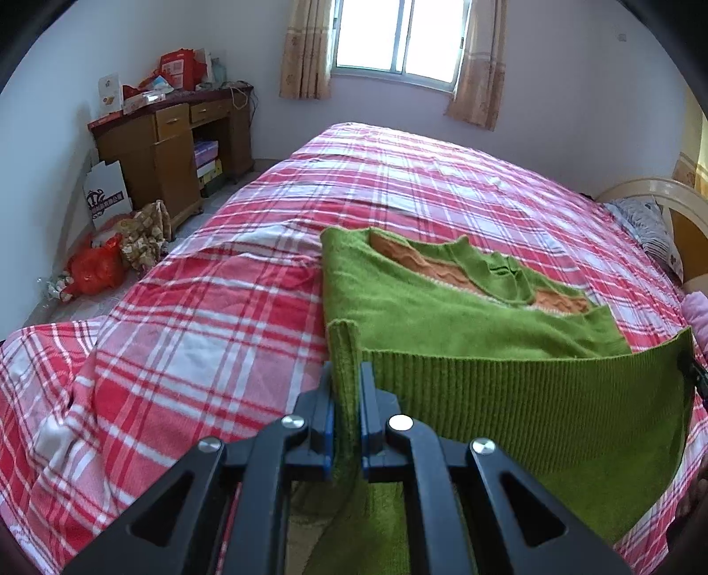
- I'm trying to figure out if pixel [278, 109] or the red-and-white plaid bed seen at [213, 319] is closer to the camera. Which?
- It looks like the red-and-white plaid bed seen at [213, 319] is nearer.
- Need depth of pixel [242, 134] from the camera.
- 168.7 centimeters.
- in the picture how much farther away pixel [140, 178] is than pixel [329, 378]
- By about 93.0 centimeters.
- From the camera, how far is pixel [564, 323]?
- 24.4 centimeters, roughly.
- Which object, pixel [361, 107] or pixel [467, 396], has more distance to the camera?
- That would be pixel [361, 107].
